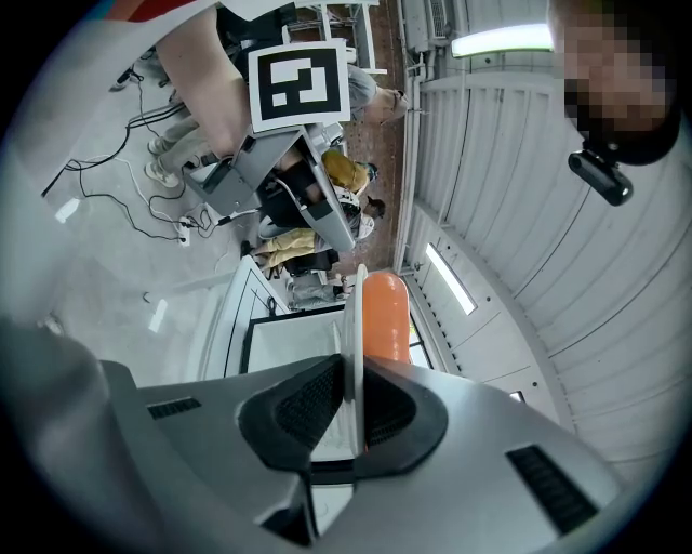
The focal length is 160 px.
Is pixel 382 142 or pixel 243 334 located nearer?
pixel 243 334

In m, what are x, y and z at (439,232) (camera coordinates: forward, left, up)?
(2.256, -1.411, 0.680)

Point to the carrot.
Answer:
[385, 316]

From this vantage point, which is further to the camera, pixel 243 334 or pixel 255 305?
pixel 255 305

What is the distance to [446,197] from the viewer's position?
1.963 metres

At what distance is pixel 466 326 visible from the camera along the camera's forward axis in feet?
7.291

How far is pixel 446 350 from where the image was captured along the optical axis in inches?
110.16

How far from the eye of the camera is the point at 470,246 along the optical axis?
6.160 ft

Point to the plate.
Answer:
[351,325]

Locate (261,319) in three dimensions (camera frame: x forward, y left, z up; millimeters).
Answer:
(497, 289, -145)

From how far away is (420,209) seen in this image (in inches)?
103.70

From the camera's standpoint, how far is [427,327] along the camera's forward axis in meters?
3.313

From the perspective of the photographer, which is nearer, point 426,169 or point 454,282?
point 454,282

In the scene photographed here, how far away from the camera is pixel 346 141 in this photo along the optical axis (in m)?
2.120

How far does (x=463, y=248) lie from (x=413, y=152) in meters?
1.683

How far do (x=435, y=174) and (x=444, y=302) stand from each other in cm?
227.6

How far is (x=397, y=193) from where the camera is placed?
2916 millimetres

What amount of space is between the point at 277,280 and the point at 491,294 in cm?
308.2

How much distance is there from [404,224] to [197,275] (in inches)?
127.85
